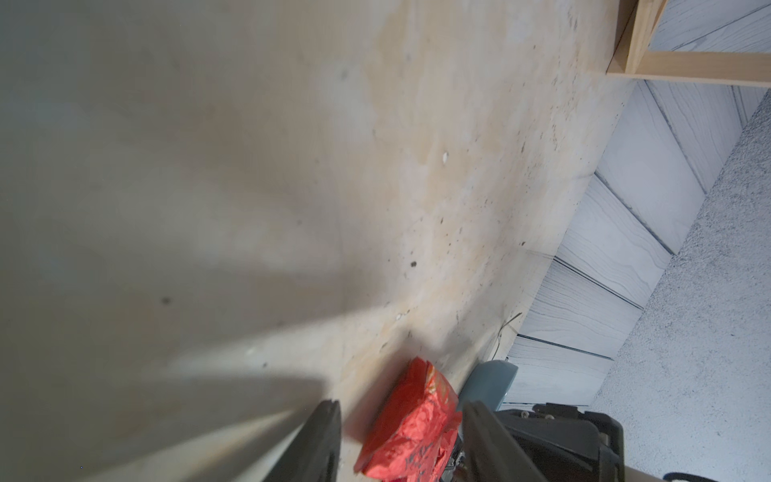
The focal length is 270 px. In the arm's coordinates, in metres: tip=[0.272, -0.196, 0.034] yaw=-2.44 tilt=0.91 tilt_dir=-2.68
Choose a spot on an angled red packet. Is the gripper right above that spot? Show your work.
Angled red packet: at (411, 430)
Going straight down, the gripper lands at: (353, 372)
Gap right in the picture ≈ 0.009 m
Gap up in the picture ≈ -0.033 m
Picture right, in the arm's axes = (cos(yaw), sin(yaw)) = (cos(-2.44), sin(-2.44)) = (-0.764, -0.645)
Picture up, in the arm's axes = (-sin(yaw), cos(yaw)) = (0.645, -0.764)
Move = gap right × picture right + gap up × picture up = 0.009 × (-0.764, -0.645) + (-0.033) × (0.645, -0.764) = (-0.028, 0.019) m
Target = tip + move = (0.272, -0.196) + (-0.028, 0.019) = (0.244, -0.177) m
Length of the move = √((-0.028)² + 0.019²) = 0.034 m
Lined up (within 0.02 m)? 0.034 ≥ 0.02, so no
